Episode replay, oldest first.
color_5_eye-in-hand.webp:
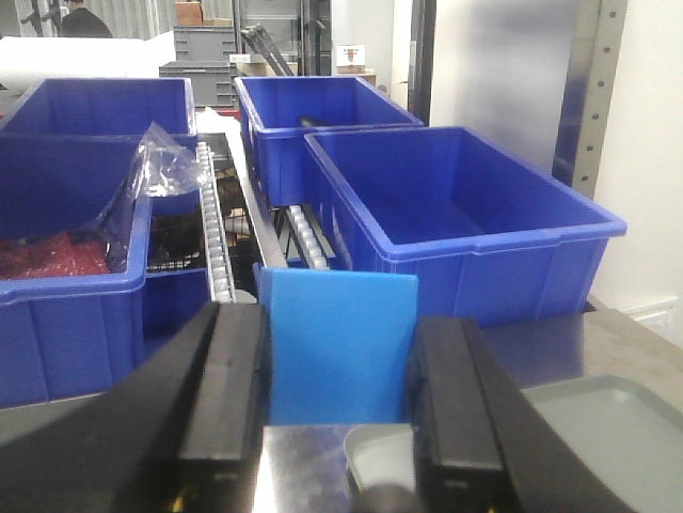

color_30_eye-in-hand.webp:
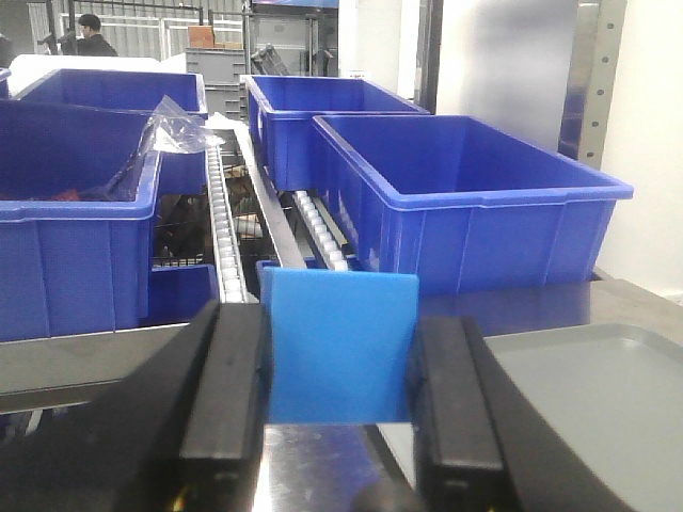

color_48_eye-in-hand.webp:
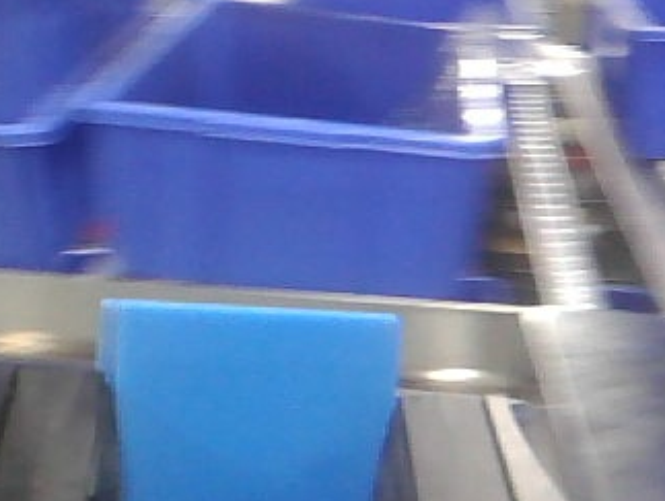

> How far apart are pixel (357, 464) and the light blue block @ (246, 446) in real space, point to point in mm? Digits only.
13
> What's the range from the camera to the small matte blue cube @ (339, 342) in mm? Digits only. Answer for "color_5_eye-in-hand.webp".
115
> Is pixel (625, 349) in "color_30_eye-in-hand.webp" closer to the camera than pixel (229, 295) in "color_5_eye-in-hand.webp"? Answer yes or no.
Yes.
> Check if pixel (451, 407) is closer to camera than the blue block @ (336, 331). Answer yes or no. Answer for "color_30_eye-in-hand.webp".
Yes.
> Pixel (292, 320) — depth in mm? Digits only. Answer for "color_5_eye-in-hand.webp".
114
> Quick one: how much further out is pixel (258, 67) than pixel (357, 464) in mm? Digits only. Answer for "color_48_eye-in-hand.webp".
1251
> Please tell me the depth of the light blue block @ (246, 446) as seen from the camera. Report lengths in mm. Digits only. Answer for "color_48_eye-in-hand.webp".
117
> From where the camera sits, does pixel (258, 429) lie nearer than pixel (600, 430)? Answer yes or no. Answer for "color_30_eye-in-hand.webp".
Yes.
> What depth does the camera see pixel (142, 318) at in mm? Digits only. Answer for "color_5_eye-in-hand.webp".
589
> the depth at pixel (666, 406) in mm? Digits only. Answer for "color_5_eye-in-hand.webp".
545
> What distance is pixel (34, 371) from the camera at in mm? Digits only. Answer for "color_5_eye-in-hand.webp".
572
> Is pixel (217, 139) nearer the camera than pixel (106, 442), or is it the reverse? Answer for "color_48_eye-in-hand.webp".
pixel (106, 442)
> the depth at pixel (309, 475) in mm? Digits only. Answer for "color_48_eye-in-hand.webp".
119
